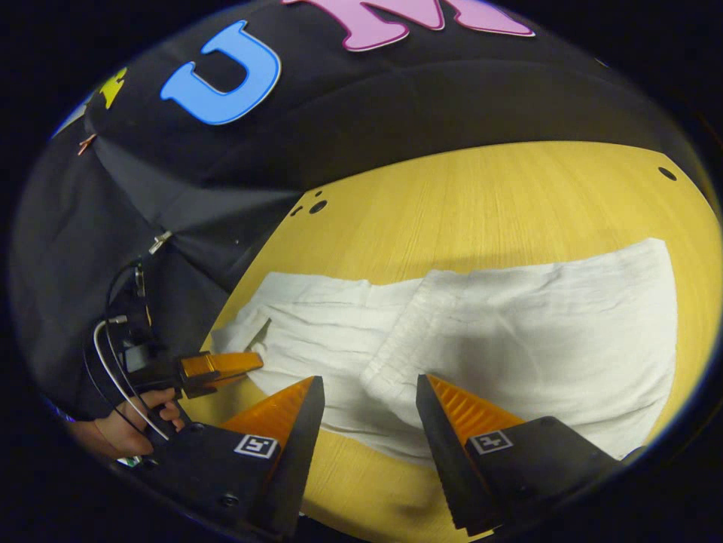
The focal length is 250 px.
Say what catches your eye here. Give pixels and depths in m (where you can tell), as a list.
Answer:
- waist [405, 332]: 0.237 m
- cuffs [251, 323]
- table [479, 196]: 0.359 m
- trousers [479, 323]: 0.208 m

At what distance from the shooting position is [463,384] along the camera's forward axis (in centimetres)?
17.7

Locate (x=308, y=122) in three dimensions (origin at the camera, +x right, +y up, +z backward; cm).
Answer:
(-12.1, 39.0, -45.0)

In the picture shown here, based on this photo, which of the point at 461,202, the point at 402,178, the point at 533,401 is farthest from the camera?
the point at 402,178

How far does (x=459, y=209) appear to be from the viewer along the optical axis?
0.36 meters

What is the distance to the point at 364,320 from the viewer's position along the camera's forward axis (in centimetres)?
30.2

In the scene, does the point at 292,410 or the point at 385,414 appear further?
the point at 385,414

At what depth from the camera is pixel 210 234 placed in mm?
700

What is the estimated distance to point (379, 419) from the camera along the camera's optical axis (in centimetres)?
19.9

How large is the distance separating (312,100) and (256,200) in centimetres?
41.8

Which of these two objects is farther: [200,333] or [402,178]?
[200,333]

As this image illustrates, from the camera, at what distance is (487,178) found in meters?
0.37

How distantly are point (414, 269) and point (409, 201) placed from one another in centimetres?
18.9

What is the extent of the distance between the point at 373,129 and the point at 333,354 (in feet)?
1.72

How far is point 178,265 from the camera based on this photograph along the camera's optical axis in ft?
2.21

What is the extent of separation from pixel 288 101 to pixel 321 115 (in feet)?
0.28

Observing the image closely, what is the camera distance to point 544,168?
314 mm

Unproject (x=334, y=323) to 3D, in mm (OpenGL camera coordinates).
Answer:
(-36, -81, -321)
